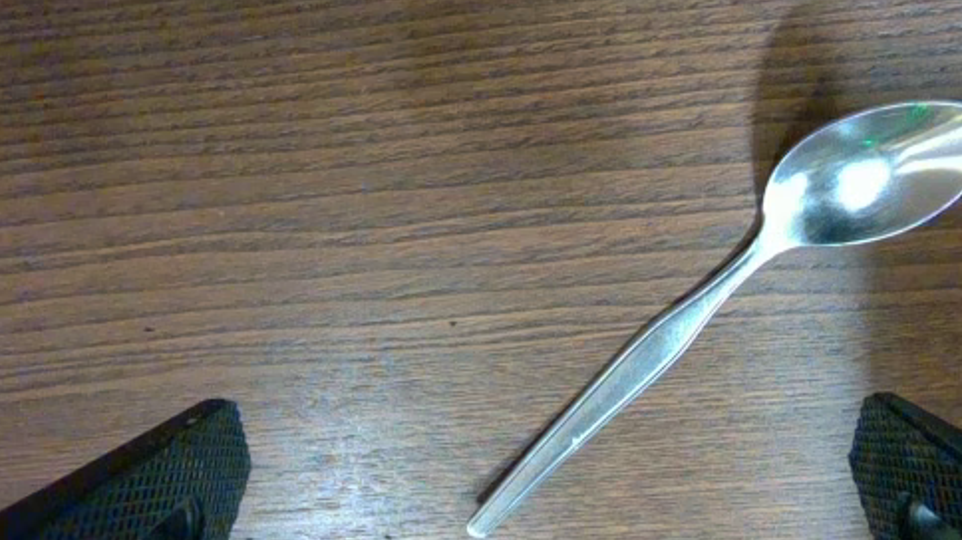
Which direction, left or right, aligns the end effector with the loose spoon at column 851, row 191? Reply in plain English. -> It's right for the loose spoon at column 851, row 191.
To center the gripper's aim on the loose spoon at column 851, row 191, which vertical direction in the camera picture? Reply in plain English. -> Up.
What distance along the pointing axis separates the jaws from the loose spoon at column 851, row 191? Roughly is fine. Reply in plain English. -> 3 centimetres forward.
